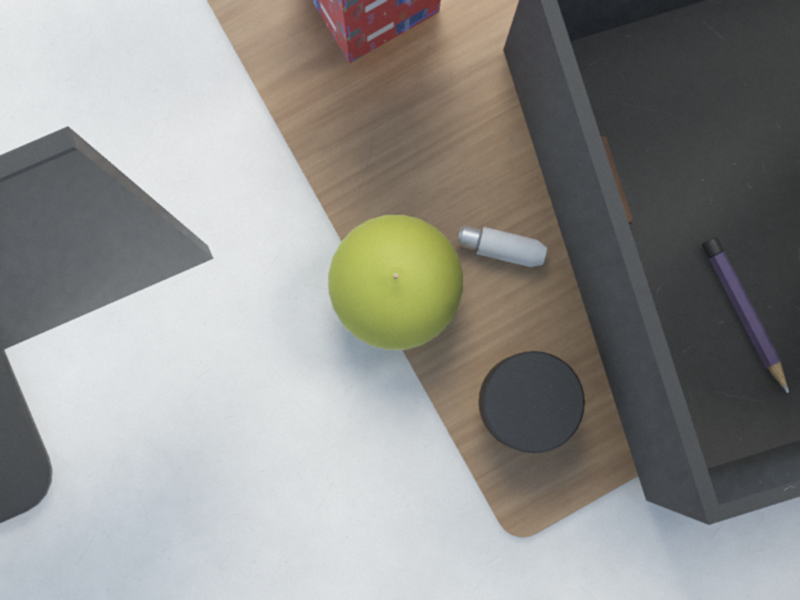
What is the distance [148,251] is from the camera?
2.094 feet

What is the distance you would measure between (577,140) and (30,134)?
364mm

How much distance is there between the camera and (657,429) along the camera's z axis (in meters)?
0.746

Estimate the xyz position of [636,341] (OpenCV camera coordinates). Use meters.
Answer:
(0.126, 0.022, 0.729)

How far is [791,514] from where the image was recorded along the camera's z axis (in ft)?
2.819

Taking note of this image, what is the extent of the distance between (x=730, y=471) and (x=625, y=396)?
75 mm

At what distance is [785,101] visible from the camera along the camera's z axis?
0.873m

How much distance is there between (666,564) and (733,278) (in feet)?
0.603

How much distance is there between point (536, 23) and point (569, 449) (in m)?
0.273

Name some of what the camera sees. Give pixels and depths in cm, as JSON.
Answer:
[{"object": "cylinder", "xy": [532, 402], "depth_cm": 81.6}]

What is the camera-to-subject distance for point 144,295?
867 millimetres

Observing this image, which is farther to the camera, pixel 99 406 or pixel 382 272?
pixel 99 406

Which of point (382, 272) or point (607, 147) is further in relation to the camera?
point (607, 147)

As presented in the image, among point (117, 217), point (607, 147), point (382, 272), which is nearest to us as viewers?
point (117, 217)

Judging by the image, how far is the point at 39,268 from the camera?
570 millimetres

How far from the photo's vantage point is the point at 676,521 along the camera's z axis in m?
0.858

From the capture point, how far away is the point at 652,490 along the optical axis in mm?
821

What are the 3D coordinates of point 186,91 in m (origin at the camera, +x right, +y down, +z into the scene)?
(-0.137, -0.134, 0.876)
